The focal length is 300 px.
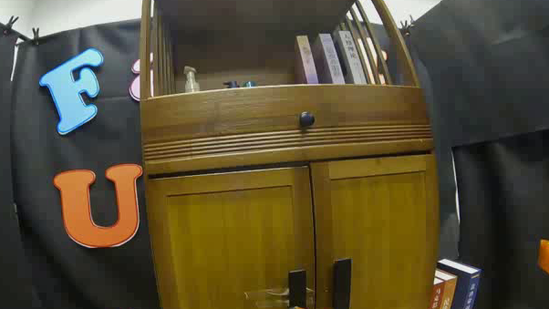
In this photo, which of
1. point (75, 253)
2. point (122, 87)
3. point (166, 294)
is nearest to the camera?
point (166, 294)

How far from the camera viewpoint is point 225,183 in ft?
1.460

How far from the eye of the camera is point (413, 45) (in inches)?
49.00

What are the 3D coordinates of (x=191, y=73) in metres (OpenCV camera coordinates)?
(-0.216, -0.257, 0.747)

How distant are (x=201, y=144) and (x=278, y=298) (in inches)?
12.71

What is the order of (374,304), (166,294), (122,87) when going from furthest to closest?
(122,87), (374,304), (166,294)

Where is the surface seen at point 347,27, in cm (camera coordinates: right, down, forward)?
(23.4, -43.5, 79.4)

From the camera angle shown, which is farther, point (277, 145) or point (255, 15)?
point (255, 15)

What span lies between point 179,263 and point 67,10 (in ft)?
4.657

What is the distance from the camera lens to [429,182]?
0.505 metres

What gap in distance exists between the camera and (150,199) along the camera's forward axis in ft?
1.376

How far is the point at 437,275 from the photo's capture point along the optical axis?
52.3 centimetres

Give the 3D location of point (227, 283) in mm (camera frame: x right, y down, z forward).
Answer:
(-71, 241, 431)

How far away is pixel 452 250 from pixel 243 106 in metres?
1.171

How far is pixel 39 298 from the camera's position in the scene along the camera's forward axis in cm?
62.3

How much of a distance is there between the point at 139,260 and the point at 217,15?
0.872 metres

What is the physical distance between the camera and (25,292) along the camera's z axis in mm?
561

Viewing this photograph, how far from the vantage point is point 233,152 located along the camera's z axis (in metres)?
0.451

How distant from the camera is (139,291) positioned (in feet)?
2.518

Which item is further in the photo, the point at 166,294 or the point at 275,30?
the point at 275,30

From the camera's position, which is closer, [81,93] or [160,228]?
[160,228]

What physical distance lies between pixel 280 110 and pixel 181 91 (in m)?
0.422

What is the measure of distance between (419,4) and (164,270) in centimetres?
187.1
